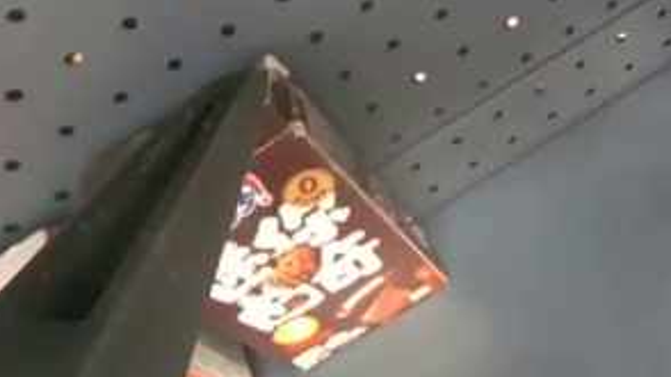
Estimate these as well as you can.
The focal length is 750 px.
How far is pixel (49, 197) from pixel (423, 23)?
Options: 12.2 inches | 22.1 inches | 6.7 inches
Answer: 6.7 inches
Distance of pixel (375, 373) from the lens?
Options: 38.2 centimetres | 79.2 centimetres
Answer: 38.2 centimetres
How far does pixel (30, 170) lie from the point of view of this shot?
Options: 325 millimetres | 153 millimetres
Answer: 325 millimetres
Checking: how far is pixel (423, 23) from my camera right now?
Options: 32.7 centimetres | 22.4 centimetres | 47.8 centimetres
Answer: 32.7 centimetres
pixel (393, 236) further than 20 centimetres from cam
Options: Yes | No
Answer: Yes
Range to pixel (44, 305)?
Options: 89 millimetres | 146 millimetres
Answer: 89 millimetres
